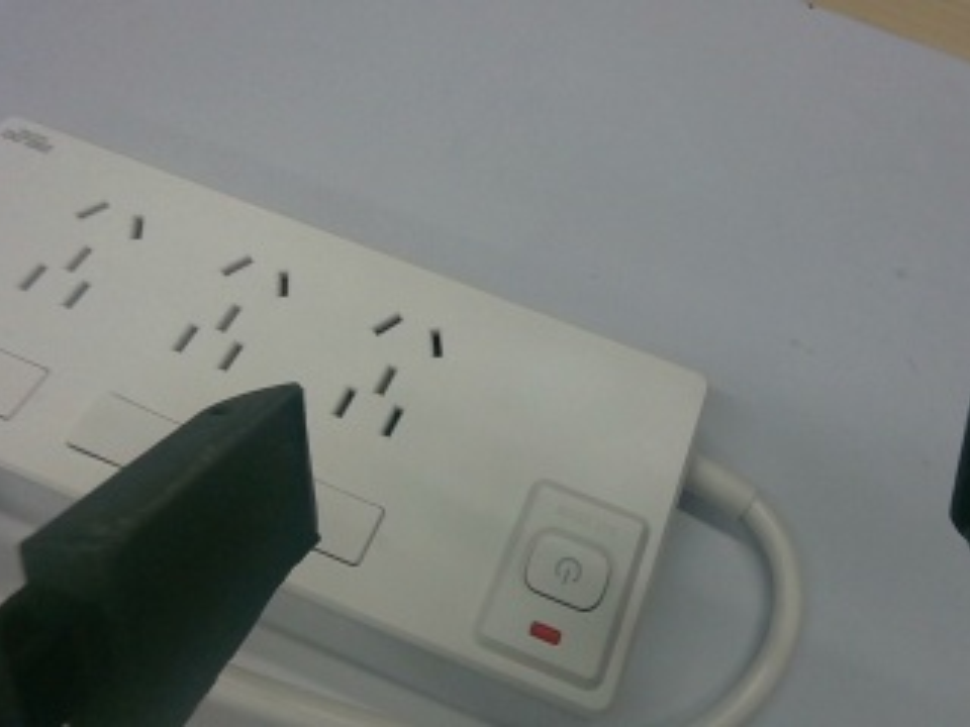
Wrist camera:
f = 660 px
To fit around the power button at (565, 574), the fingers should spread 1.8 centimeters.
